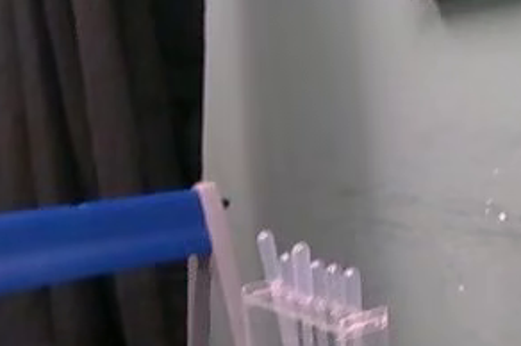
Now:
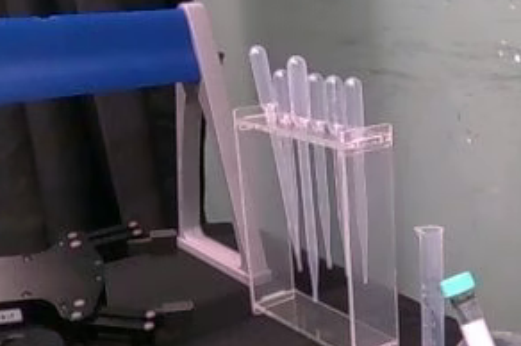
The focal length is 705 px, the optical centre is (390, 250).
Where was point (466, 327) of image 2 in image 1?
out of view
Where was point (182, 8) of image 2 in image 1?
[196, 189]
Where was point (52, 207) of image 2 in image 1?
out of view
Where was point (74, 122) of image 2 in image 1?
hidden
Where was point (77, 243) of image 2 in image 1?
out of view
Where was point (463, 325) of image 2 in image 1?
out of view
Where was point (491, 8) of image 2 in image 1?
[477, 171]
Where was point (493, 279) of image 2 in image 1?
out of view
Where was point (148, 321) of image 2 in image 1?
out of view
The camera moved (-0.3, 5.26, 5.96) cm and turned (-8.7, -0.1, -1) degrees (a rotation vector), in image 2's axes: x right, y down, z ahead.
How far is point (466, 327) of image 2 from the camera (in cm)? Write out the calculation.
Same point in image 1: out of view, so can't triangulate
Depth ≈ 44.6 cm
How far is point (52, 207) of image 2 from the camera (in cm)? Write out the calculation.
Same point in image 1: out of view, so can't triangulate
Depth ≈ 110.6 cm
